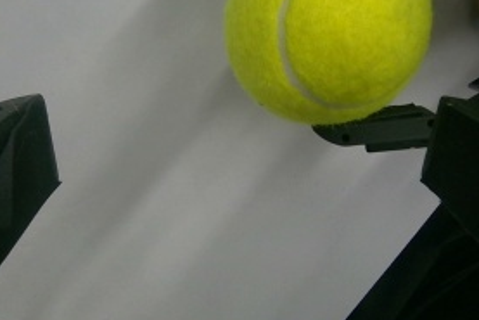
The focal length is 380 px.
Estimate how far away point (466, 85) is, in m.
0.21
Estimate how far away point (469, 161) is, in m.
0.08
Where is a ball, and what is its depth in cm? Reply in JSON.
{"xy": [329, 21], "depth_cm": 9.9}
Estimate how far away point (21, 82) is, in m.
0.17
